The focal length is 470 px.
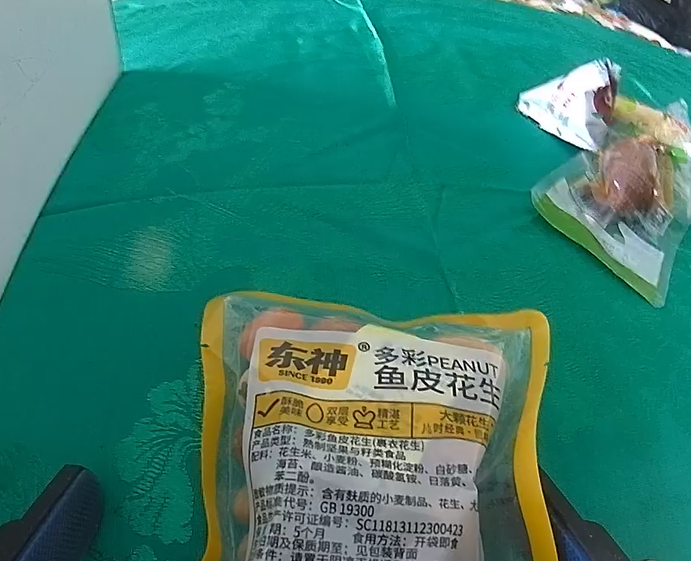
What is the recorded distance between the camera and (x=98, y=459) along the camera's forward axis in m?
0.106

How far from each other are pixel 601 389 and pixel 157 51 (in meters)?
0.318

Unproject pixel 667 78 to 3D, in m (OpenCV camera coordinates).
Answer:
(0.340, -0.221, 0.378)

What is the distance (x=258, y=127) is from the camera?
0.211 meters

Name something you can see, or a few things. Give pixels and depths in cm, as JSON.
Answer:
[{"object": "green bedspread", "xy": [294, 153], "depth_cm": 19.8}]

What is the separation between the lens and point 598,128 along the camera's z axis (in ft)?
0.710

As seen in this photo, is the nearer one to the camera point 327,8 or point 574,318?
point 574,318

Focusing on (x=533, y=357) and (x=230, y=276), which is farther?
(x=230, y=276)

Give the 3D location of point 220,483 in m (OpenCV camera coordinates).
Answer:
(-0.028, 0.046, 0.098)

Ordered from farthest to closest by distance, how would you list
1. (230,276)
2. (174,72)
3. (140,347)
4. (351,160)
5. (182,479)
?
(174,72), (351,160), (230,276), (140,347), (182,479)

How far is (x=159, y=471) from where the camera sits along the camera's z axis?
10.6 centimetres

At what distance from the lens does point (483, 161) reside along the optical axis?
206 mm

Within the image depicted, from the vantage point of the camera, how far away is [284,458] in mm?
90

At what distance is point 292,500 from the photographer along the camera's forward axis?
8.4cm

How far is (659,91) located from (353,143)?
0.331m

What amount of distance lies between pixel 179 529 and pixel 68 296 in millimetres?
89

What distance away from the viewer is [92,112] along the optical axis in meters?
0.216

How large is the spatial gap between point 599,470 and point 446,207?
11.0cm
